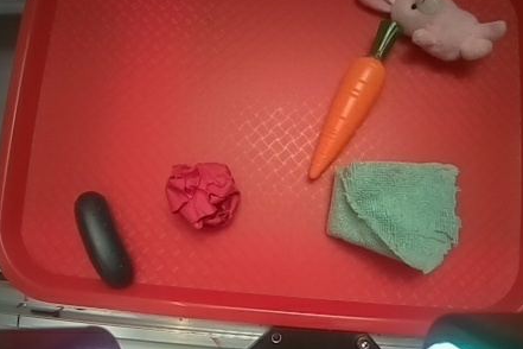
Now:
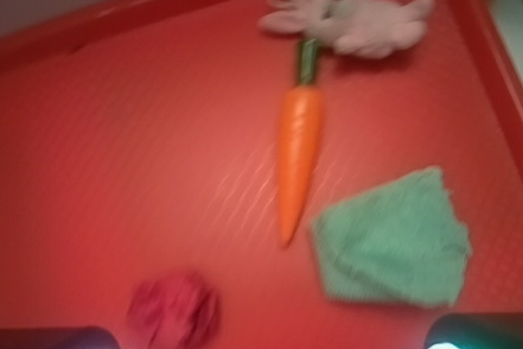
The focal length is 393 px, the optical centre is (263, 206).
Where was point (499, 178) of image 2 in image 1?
[503, 196]
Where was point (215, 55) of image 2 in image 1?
[309, 4]
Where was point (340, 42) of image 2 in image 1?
[417, 33]
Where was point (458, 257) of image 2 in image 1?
[444, 241]
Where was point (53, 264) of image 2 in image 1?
[112, 126]
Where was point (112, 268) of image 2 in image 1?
[159, 147]
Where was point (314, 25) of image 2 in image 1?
[400, 11]
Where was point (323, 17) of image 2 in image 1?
[411, 7]
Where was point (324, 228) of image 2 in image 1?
[346, 177]
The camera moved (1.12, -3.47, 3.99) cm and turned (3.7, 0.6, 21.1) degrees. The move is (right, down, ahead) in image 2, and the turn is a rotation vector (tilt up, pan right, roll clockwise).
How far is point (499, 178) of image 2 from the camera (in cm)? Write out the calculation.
Same point in image 1: (503, 196)
Lens distortion: too large to triangulate
Depth by eye ≈ 25.0 cm
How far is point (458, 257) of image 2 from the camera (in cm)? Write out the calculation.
Same point in image 1: (444, 241)
Lens distortion: small
Corrected for the turn = (444, 241) rotated by (-3.7, -0.6, -21.1) degrees = (445, 199)
Shift in y = 199 − 257 = -58 px
Pixels from centre = 199 − 206 = -7 px
Depth = (focal length × move down − pixels from centre × move ahead) ÷ shift = (393 × (-3.47) − (-7) × 3.99) ÷ (-58) = (-1363.71 − (-27.93)) ÷ (-58) = -1335.78 ÷ (-58) = 23.0 cm
